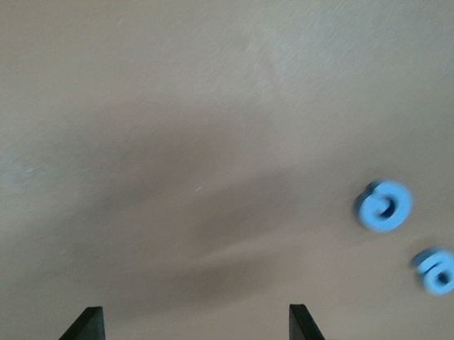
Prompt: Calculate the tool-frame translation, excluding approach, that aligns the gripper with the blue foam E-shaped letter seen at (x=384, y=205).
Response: 118 mm right and 49 mm up

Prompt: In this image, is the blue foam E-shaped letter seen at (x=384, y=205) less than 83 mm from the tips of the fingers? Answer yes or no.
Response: no

